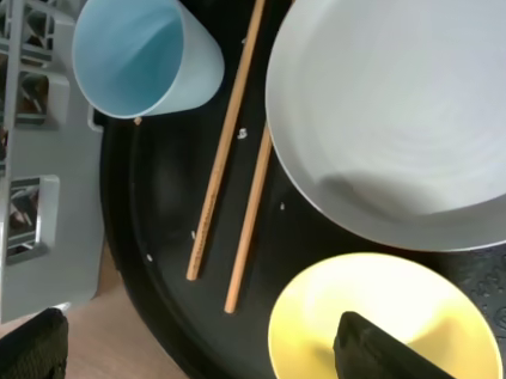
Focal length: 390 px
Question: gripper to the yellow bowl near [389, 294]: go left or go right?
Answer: right

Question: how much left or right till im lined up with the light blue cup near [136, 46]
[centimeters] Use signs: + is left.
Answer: 4.1

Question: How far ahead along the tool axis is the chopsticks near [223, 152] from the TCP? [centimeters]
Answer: 19.8

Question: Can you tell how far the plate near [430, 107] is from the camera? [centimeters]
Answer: 23.0

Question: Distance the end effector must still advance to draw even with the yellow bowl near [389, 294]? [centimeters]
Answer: 12.5

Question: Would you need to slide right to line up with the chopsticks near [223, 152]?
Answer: Yes

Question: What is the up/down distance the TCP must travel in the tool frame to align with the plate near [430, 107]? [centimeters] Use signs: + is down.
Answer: -1.9

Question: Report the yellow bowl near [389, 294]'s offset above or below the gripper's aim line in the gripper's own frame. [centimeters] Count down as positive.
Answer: 9.3

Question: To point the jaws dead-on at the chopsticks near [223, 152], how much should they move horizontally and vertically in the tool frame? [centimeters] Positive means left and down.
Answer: [-1.7, 2.4]

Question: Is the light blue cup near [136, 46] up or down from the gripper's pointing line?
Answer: up

